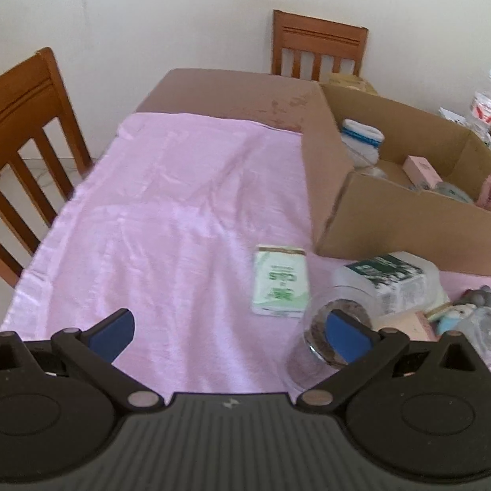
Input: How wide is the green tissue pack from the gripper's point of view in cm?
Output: 4.8 cm.
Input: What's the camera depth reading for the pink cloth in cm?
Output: 30.3 cm.
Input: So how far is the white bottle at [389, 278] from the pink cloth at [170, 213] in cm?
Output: 21.8 cm.
